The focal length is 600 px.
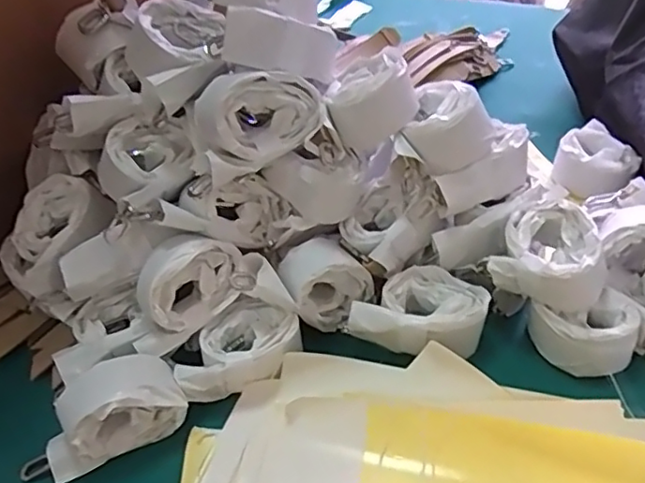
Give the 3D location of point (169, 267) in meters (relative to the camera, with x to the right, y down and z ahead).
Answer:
(-0.126, 0.022, 0.495)

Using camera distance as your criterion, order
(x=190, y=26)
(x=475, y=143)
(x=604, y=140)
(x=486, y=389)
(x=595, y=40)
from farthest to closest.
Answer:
1. (x=595, y=40)
2. (x=604, y=140)
3. (x=190, y=26)
4. (x=475, y=143)
5. (x=486, y=389)

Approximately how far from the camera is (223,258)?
527 mm

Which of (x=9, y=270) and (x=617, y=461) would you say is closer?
(x=617, y=461)

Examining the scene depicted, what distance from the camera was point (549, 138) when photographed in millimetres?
855

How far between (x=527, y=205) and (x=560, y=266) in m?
0.077

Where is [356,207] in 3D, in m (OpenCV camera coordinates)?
(0.033, -0.032, 0.573)

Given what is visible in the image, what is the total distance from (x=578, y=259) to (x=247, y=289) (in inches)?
10.77

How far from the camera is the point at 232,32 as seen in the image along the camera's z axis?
0.506 m

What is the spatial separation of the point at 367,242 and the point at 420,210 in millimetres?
56

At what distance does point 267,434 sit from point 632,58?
650mm

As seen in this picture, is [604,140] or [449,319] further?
[604,140]

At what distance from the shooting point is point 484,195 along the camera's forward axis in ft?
1.796

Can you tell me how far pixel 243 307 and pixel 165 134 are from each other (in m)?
0.183

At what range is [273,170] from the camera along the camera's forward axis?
1.823 feet

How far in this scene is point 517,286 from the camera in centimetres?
51.1

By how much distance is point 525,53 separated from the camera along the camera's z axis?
1093 millimetres

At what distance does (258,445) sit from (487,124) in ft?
1.087

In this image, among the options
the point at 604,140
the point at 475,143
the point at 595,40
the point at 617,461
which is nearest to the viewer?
the point at 617,461

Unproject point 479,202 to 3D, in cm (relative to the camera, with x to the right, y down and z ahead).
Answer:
(14.4, -3.5, 55.3)

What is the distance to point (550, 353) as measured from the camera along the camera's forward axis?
515mm

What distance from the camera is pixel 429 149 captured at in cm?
52.0

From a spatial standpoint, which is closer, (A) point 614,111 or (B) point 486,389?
(B) point 486,389
